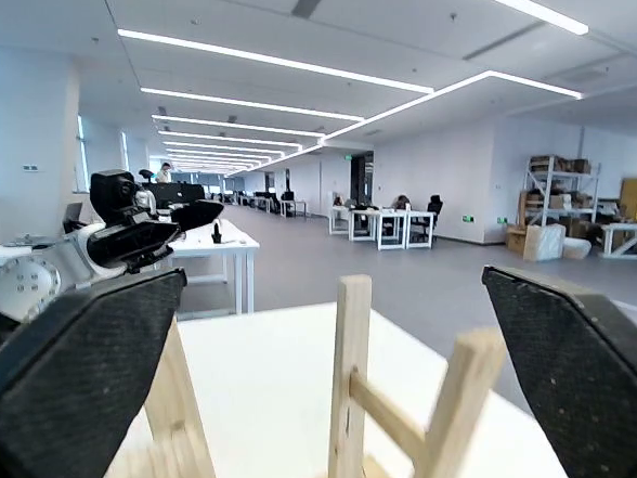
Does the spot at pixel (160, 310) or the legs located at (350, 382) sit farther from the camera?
the legs located at (350, 382)
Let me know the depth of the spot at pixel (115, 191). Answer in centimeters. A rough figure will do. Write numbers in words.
thirty-three centimetres
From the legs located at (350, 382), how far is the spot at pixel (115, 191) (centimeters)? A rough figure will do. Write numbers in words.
twenty-nine centimetres
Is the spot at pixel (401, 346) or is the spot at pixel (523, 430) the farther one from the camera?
the spot at pixel (401, 346)
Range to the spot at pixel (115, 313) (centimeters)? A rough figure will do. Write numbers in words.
seven centimetres
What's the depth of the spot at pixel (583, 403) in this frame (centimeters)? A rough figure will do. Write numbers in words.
six centimetres
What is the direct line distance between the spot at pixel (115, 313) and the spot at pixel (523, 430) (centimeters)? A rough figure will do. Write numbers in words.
fifty-seven centimetres
